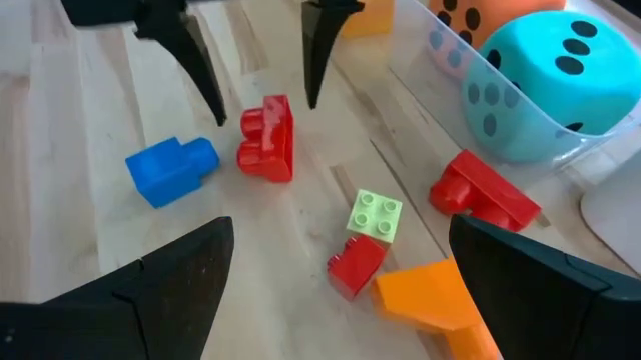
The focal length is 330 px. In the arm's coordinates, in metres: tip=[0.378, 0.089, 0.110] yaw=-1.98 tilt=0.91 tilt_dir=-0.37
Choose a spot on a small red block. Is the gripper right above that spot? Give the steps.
Small red block: pixel (353, 265)
Spot straight below the gripper: (347, 293)
Error right in the image: about 0.003 m
Error up in the image: about 0.015 m
Image right, in the arm's axes = (cos(yaw), sin(yaw)) = (cos(-1.98), sin(-1.98)) = (-0.398, -0.917)
Image up, in the arm's axes = (-sin(yaw), cos(yaw)) = (0.917, -0.398)
Move = error right * image right + error up * image up = 0.003 * (-0.398, -0.917) + 0.015 * (0.917, -0.398) = (0.013, -0.009) m
Goal = tip + move = (0.378, 0.089) + (0.013, -0.009) = (0.391, 0.080) m
Length of the move = sqrt(0.013^2 + (-0.009)^2) = 0.016 m
Lined up (within 0.02 m)? 0.016 < 0.02, so yes
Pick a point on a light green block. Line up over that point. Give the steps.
Light green block: pixel (375, 215)
Spot straight below the gripper: (347, 293)
Error right in the image: about 0.021 m
Error up in the image: about 0.052 m
Image right, in the arm's axes = (cos(yaw), sin(yaw)) = (cos(-1.98), sin(-1.98)) = (-0.398, -0.917)
Image up, in the arm's axes = (-sin(yaw), cos(yaw)) = (0.917, -0.398)
Move = error right * image right + error up * image up = 0.021 * (-0.398, -0.917) + 0.052 * (0.917, -0.398) = (0.039, -0.040) m
Goal = tip + move = (0.378, 0.089) + (0.039, -0.040) = (0.417, 0.049) m
Length of the move = sqrt(0.039^2 + (-0.040)^2) = 0.056 m
Already lined up (within 0.02 m)? 0.056 >= 0.02, so no
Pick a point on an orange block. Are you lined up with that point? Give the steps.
Orange block: pixel (371, 21)
Spot straight below the gripper: (347, 293)
Error right in the image: about 0.037 m
Error up in the image: about 0.271 m
Image right, in the arm's axes = (cos(yaw), sin(yaw)) = (cos(-1.98), sin(-1.98)) = (-0.398, -0.917)
Image up, in the arm's axes = (-sin(yaw), cos(yaw)) = (0.917, -0.398)
Move = error right * image right + error up * image up = 0.037 * (-0.398, -0.917) + 0.271 * (0.917, -0.398) = (0.234, -0.142) m
Goal = tip + move = (0.378, 0.089) + (0.234, -0.142) = (0.612, -0.053) m
Length of the move = sqrt(0.234^2 + (-0.142)^2) = 0.274 m
Lined up (within 0.02 m)? 0.274 >= 0.02, so no
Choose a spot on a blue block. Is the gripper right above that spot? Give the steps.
Blue block: pixel (170, 165)
Spot straight below the gripper: (347, 293)
Error right in the image: about -0.119 m
Error up in the image: about 0.084 m
Image right, in the arm's axes = (cos(yaw), sin(yaw)) = (cos(-1.98), sin(-1.98)) = (-0.398, -0.917)
Image up, in the arm's axes = (-sin(yaw), cos(yaw)) = (0.917, -0.398)
Move = error right * image right + error up * image up = -0.119 * (-0.398, -0.917) + 0.084 * (0.917, -0.398) = (0.124, 0.076) m
Goal = tip + move = (0.378, 0.089) + (0.124, 0.076) = (0.502, 0.165) m
Length of the move = sqrt(0.124^2 + 0.076^2) = 0.145 m
Lined up (within 0.02 m)? 0.145 >= 0.02, so no
